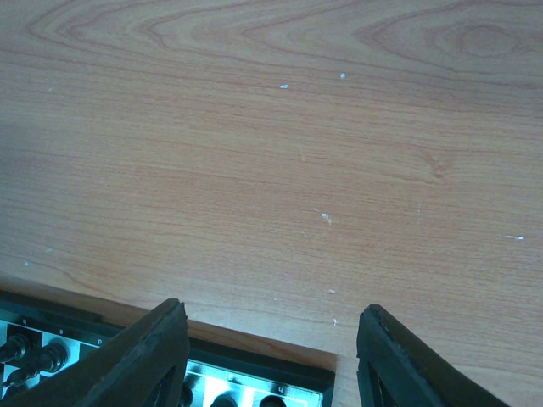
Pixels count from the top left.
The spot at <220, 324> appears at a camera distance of 22.2 cm.
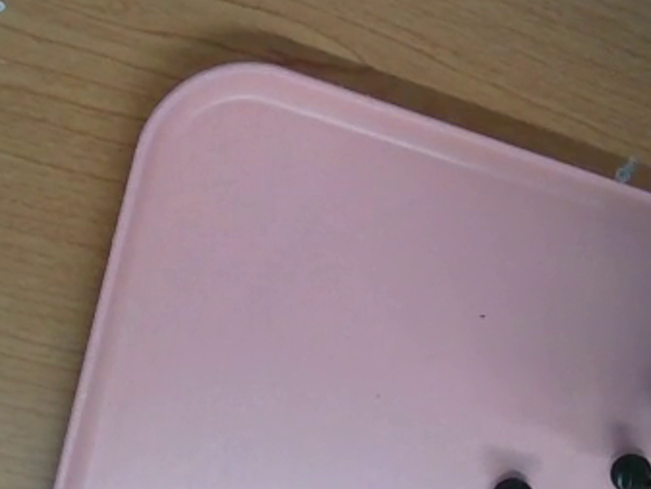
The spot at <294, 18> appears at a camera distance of 23.7 cm.
